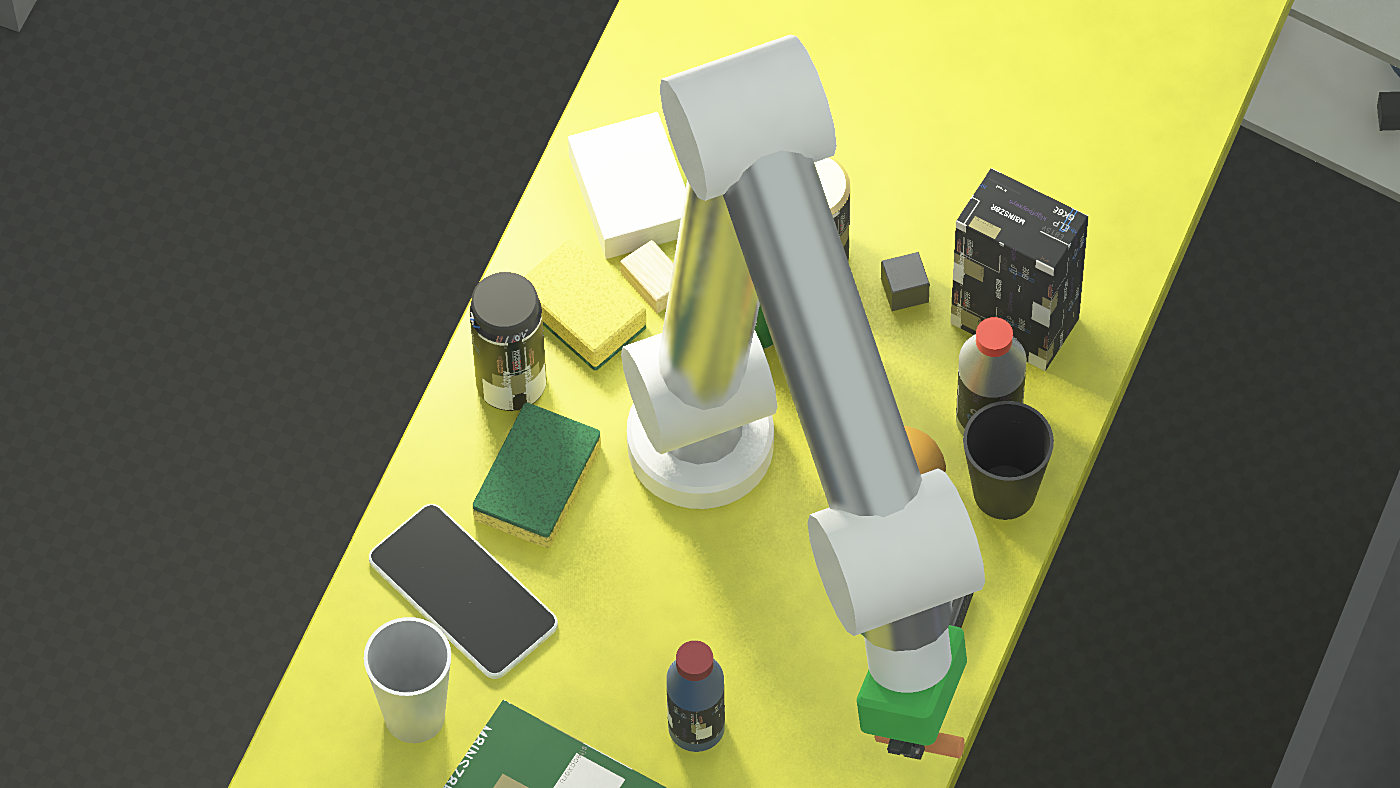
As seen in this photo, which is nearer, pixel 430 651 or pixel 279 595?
pixel 430 651

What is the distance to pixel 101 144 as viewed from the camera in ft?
20.007

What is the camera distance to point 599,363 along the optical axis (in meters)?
4.939

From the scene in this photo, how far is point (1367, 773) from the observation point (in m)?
5.215

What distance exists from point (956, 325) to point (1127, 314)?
0.146m

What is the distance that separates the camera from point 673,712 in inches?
186.16

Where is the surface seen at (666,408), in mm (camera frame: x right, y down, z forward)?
(-27, 12, 4760)

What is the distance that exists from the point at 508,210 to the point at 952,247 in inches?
44.63

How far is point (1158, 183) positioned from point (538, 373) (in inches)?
22.41

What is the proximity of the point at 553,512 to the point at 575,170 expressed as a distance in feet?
1.116

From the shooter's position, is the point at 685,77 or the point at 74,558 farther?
the point at 74,558

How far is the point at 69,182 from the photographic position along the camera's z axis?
607.6cm

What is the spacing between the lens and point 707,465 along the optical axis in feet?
15.951

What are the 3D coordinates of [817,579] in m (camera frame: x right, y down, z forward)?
(0.097, 0.153, 4.849)

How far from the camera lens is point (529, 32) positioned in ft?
20.205

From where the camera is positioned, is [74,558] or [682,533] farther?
[74,558]

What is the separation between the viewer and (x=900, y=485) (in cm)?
423.1

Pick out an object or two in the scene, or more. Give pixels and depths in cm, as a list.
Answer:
- block [649,274]: 496.4 cm
- cup [1007,457]: 488.4 cm
